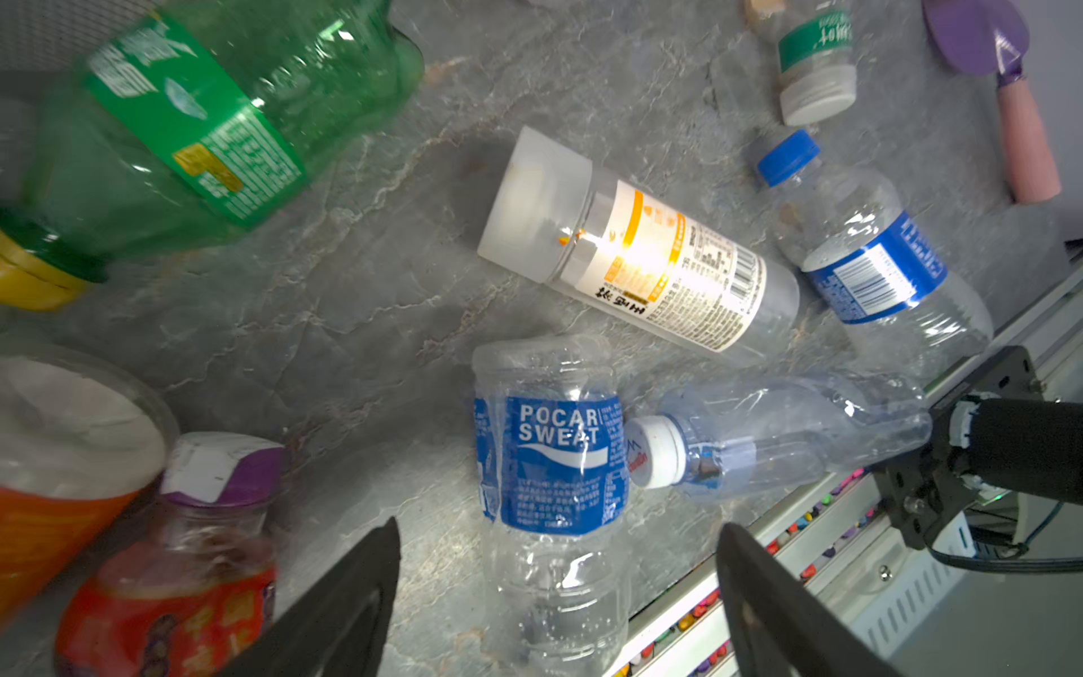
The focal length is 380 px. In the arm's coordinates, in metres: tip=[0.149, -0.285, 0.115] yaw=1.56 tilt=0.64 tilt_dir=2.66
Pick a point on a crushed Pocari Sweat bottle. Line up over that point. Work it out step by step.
Crushed Pocari Sweat bottle: at (550, 469)
Where the gripper would land: (502, 487)
Gap right in the image ≈ 0.016 m
Gap up in the image ≈ 0.008 m
Image right, in the arm's axes = (cos(yaw), sin(yaw)) = (cos(1.56), sin(1.56)) = (0.011, 1.000)
Image up, in the arm's axes = (-sin(yaw), cos(yaw)) = (-1.000, 0.011)
Move = gap right * image right + gap up * image up = 0.016 * (0.011, 1.000) + 0.008 * (-1.000, 0.011) = (-0.008, 0.016) m
Goal = tip + move = (0.149, -0.285) + (-0.008, 0.016) = (0.141, -0.269) m
Length of the move = sqrt((-0.008)^2 + 0.016^2) = 0.018 m
Lined up before the move (within 0.02 m)? 0.018 < 0.02, so yes
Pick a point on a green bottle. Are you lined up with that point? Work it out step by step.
Green bottle: at (194, 128)
Where the gripper would land: (502, 487)
Gap right in the image ≈ -0.099 m
Gap up in the image ≈ 0.112 m
Image right, in the arm's axes = (cos(yaw), sin(yaw)) = (cos(1.56), sin(1.56)) = (0.011, 1.000)
Image up, in the arm's axes = (-sin(yaw), cos(yaw)) = (-1.000, 0.011)
Move = gap right * image right + gap up * image up = -0.099 * (0.011, 1.000) + 0.112 * (-1.000, 0.011) = (-0.113, -0.098) m
Goal = tip + move = (0.149, -0.285) + (-0.113, -0.098) = (0.036, -0.383) m
Length of the move = sqrt((-0.113)^2 + (-0.098)^2) = 0.150 m
Lined up (within 0.02 m)? 0.150 >= 0.02, so no
